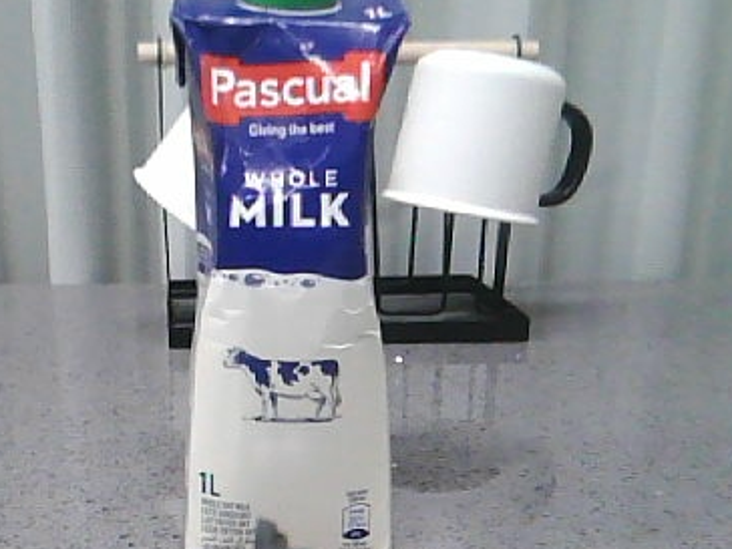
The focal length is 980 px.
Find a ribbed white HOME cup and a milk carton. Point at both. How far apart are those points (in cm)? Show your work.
Ribbed white HOME cup: at (479, 123), depth ≈ 54.4 cm
Milk carton: at (288, 43), depth ≈ 29.5 cm
Offset across the image ≈ 12.3 cm
Depth offset = 54.4 - 29.5 = 24.9 cm
Distance = sqrt(offset across the image^2 + depth offset^2) = sqrt(12.3^2 + 24.9^2) = 27.8 cm
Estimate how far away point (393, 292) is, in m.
0.714
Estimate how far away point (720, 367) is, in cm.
56.7
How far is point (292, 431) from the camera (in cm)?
33.0
